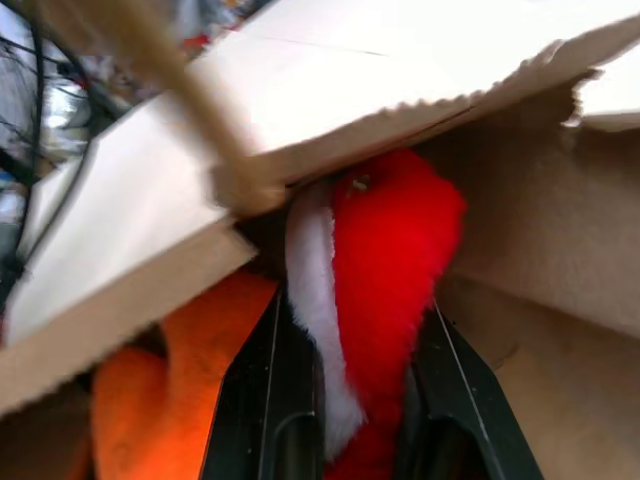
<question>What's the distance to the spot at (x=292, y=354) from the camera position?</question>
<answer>Around 61 mm.</answer>
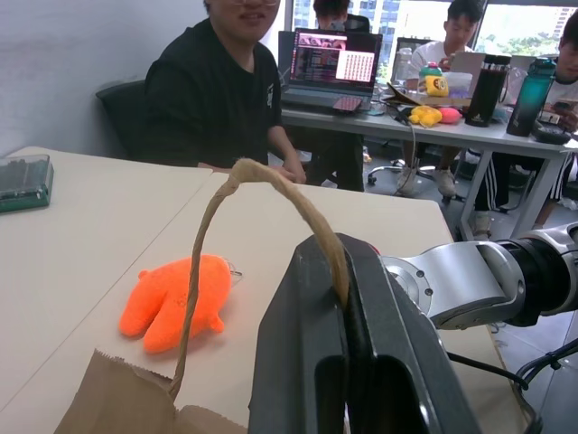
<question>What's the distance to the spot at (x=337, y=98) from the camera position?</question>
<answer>Around 1200 mm.</answer>
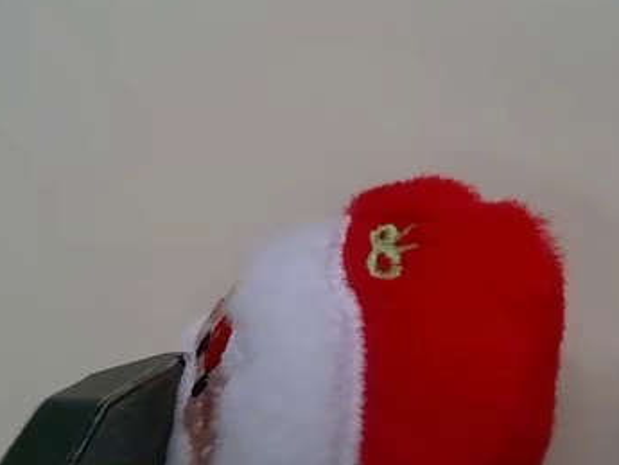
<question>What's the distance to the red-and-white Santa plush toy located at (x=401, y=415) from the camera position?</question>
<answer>Around 77 mm.</answer>
